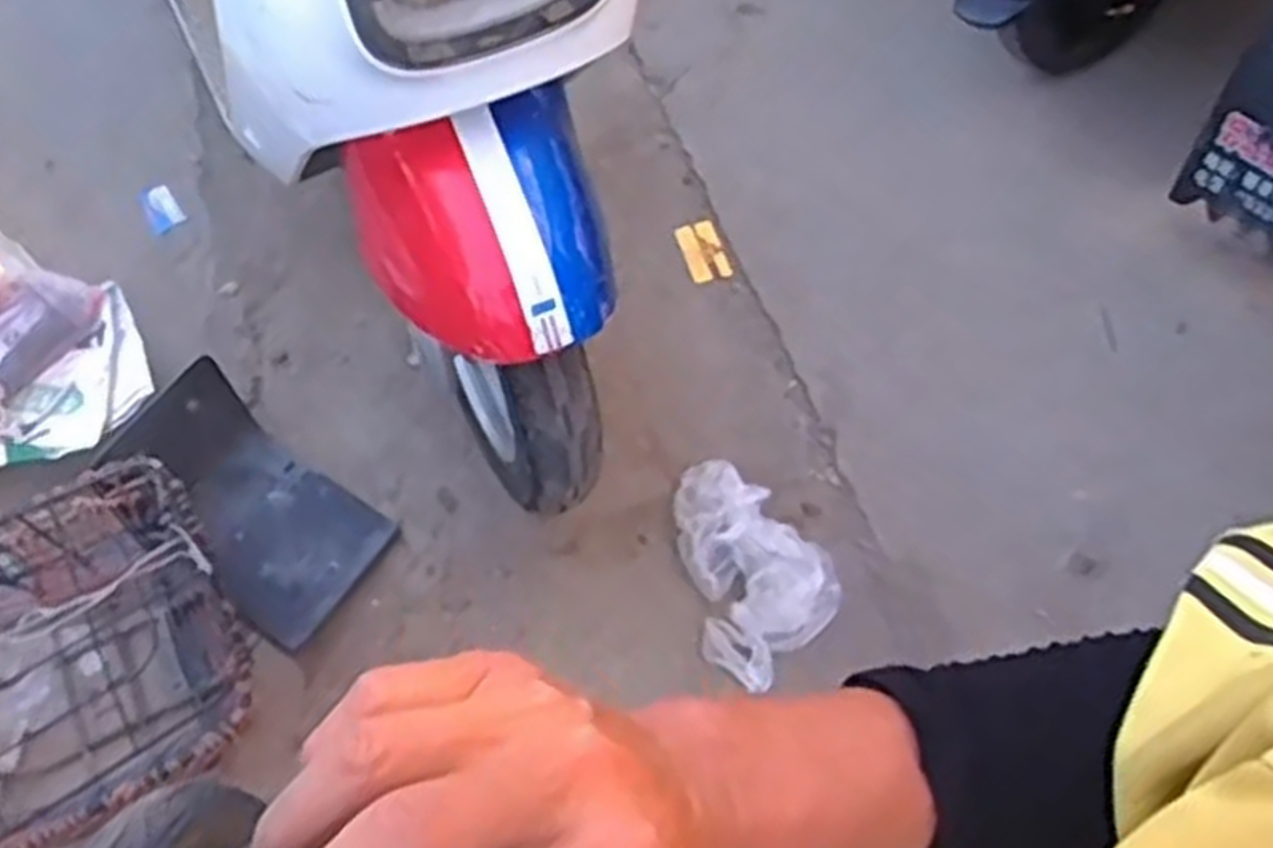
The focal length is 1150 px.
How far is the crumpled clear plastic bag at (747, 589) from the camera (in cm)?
126.1
